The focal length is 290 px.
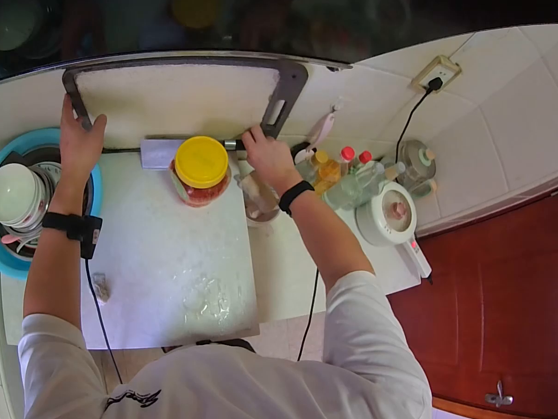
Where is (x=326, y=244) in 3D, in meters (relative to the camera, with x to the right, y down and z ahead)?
(0.078, 0.055, 0.452)

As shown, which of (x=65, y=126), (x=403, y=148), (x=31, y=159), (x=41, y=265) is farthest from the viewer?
(x=403, y=148)

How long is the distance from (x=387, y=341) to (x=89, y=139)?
485mm

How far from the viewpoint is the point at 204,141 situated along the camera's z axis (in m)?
0.46

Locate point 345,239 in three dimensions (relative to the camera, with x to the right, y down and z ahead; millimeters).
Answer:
(107, 46, 443)

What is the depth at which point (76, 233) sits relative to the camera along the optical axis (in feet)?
1.04

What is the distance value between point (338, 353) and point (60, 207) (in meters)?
0.41

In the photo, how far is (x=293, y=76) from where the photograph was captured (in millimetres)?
459

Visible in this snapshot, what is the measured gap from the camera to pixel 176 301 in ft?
1.73

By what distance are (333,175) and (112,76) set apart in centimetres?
56.6

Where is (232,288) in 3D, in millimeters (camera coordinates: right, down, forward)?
(-94, 165, 574)

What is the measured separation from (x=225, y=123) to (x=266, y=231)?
0.29 meters

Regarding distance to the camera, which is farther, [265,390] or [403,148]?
[403,148]

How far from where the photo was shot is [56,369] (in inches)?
7.34

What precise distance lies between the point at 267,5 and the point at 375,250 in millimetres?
735

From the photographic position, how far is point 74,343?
0.772 ft

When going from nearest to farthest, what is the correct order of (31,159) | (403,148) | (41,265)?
(41,265)
(31,159)
(403,148)

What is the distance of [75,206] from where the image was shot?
1.028 ft

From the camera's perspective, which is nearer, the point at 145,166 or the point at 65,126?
the point at 65,126

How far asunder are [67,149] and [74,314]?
9.40 inches

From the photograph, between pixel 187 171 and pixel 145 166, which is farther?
pixel 145 166

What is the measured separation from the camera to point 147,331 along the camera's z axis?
0.49 meters

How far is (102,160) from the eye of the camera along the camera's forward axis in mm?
549
